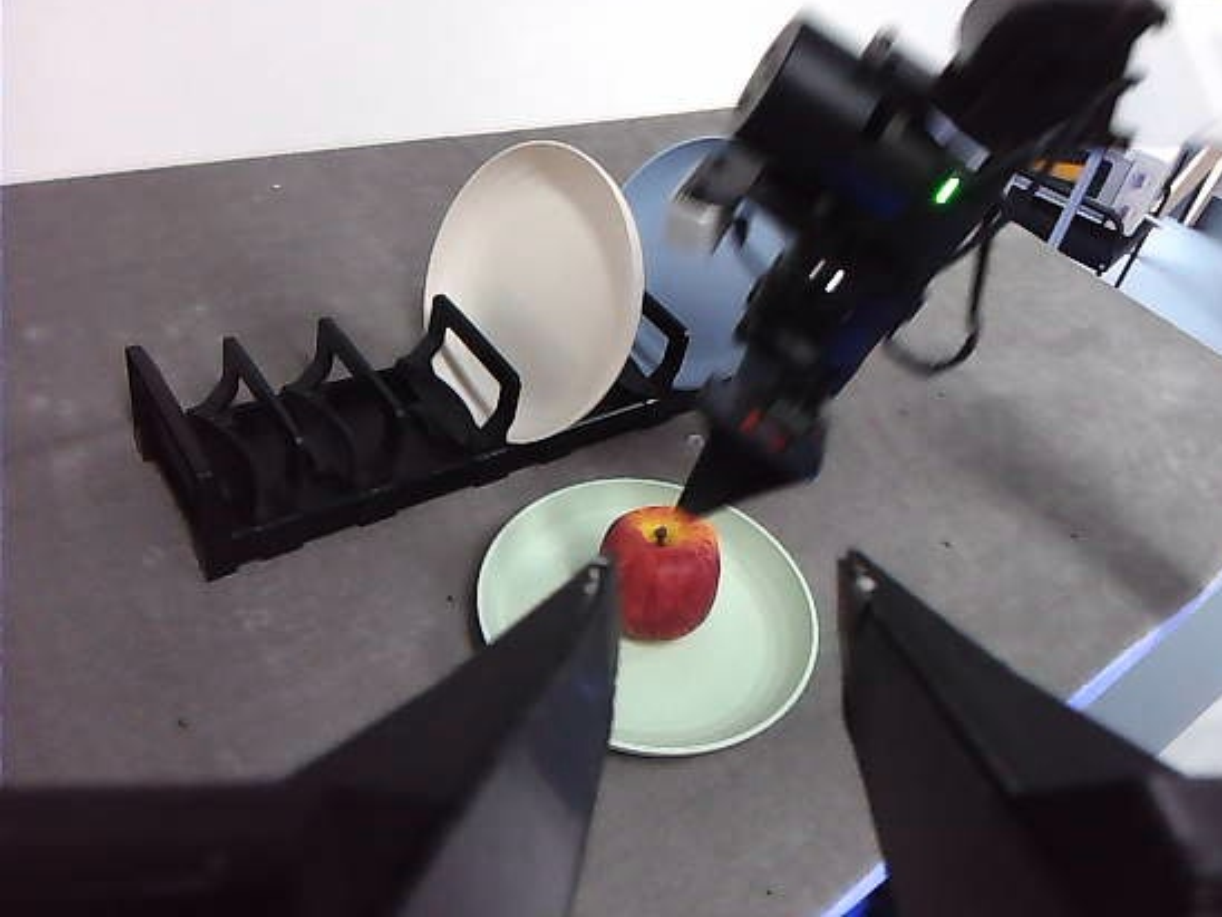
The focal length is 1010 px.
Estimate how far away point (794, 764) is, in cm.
55.7
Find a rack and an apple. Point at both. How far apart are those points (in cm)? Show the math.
Rack: at (270, 469), depth ≈ 61.1 cm
Apple: at (667, 567), depth ≈ 55.9 cm
Difference in the image plane ≈ 24.7 cm
Depth difference = 61.1 - 55.9 = 5.2 cm
Total distance = sqrt(difference in the image plane^2 + depth difference^2) = sqrt(24.7^2 + 5.2^2) = 25.2 cm
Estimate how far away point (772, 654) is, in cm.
59.8
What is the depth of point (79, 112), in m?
0.798
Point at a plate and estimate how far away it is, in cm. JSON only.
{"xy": [745, 668], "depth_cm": 58.9}
